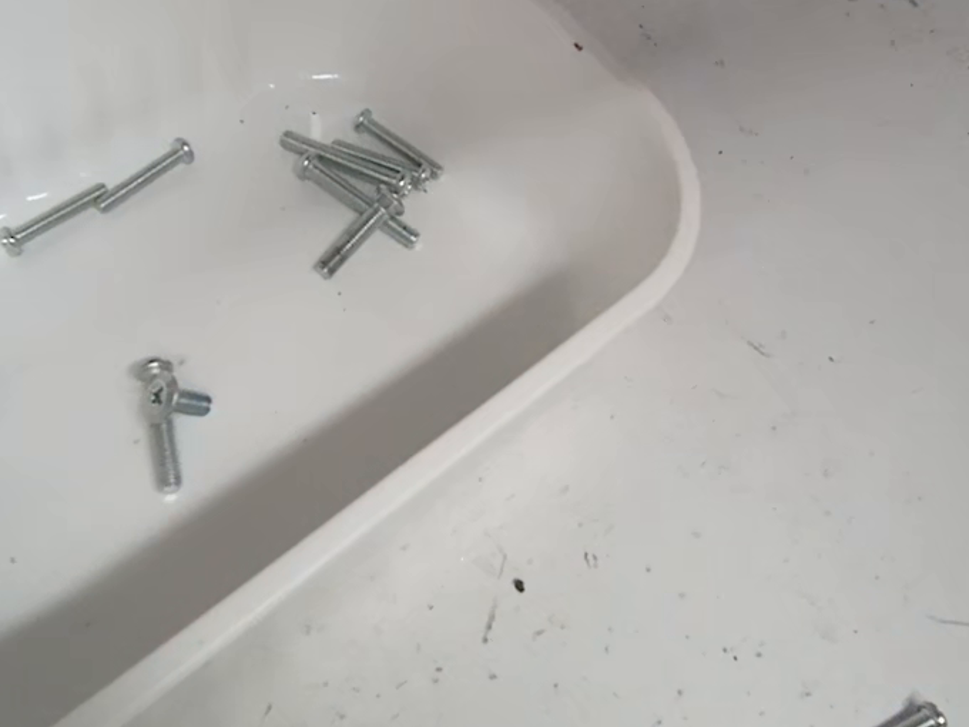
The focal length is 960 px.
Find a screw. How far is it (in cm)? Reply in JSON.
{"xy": [94, 190], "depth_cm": 28.3}
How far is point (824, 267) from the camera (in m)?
0.324
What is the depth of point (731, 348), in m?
0.299
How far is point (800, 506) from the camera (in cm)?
27.3
